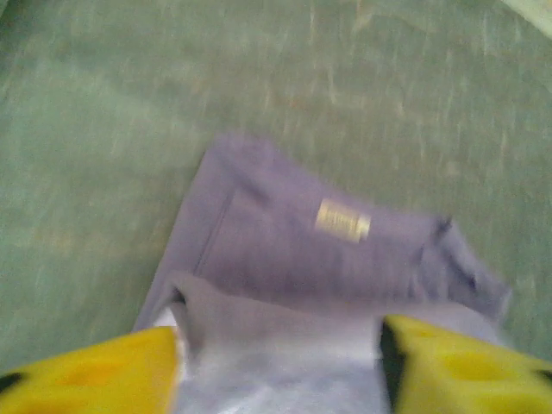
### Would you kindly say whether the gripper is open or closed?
The gripper is open, with its two yellow fingers spread apart.

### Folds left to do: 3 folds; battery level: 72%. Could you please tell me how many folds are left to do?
There are 3 folds left to do.

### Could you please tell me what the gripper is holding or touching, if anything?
Apparently some purplish-grey fabric

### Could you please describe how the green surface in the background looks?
It looks mottled and streaky, with faint lighter and brownish marks.

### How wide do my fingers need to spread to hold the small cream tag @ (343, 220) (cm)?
2.6

